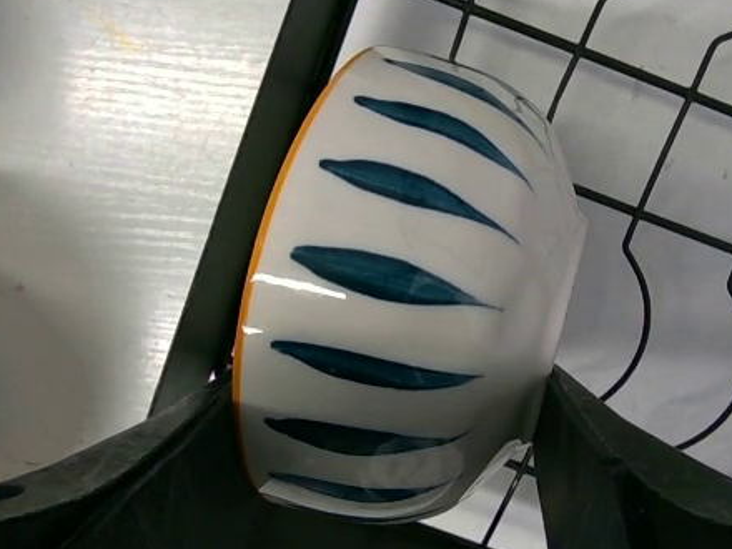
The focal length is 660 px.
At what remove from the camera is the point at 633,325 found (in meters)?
0.219

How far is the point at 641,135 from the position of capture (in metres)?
0.209

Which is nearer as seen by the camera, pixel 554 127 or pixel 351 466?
pixel 351 466

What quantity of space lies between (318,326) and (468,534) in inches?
5.46

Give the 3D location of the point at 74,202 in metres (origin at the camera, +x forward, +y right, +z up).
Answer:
(0.235, -0.100, 0.025)

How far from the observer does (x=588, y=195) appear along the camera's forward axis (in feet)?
0.692

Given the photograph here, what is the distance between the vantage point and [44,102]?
0.755ft

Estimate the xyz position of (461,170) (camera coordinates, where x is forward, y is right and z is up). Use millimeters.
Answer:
(113, 17, 18)

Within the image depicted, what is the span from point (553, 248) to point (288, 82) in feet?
0.269

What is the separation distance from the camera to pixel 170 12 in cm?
22.1

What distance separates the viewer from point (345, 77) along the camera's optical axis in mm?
122

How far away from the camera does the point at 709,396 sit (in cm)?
22.1

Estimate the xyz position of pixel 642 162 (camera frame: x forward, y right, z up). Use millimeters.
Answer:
(210, 92, 37)

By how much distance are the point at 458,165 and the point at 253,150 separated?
0.065m

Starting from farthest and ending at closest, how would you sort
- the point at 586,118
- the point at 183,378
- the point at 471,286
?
1. the point at 586,118
2. the point at 183,378
3. the point at 471,286

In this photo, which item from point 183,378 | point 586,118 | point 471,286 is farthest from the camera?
point 586,118

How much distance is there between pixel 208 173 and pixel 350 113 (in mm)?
122

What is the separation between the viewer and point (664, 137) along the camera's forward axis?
20.8 cm

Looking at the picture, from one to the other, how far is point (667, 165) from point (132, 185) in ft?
0.593

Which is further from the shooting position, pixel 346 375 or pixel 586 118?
pixel 586 118

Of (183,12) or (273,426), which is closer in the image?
(273,426)

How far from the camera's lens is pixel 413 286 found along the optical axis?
108mm

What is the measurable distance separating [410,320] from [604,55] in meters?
0.141
